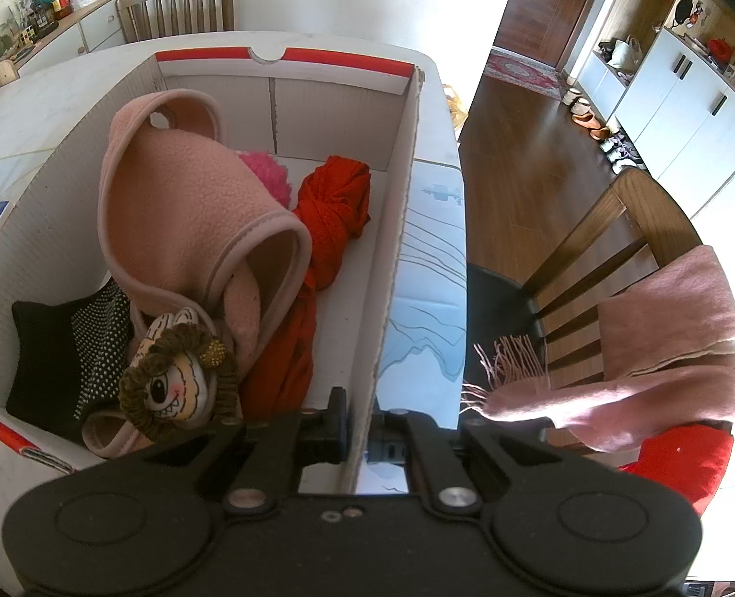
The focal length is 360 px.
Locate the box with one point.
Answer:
(400,234)

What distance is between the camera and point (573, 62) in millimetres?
1955

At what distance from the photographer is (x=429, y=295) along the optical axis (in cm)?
24.5

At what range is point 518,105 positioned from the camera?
1775 millimetres

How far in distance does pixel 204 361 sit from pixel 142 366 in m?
0.030

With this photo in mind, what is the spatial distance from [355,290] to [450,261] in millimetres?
78

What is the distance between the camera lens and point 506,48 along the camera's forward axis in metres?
2.114

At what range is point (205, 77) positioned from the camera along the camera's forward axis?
21.6cm

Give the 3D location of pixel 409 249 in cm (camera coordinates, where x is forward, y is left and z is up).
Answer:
(26.1, -3.1, 3.6)

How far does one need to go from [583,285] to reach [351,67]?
19.66 inches

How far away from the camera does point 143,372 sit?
0.128 meters

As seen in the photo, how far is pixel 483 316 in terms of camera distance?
597 millimetres

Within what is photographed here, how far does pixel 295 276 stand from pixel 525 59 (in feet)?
9.872

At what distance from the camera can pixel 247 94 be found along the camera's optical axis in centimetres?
23.2

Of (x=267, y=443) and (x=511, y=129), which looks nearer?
(x=267, y=443)

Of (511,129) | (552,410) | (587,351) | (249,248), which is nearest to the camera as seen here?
(249,248)

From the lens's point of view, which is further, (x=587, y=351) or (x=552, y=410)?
(x=587, y=351)

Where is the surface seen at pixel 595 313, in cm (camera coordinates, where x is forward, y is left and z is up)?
(48.7, -36.6, -2.0)
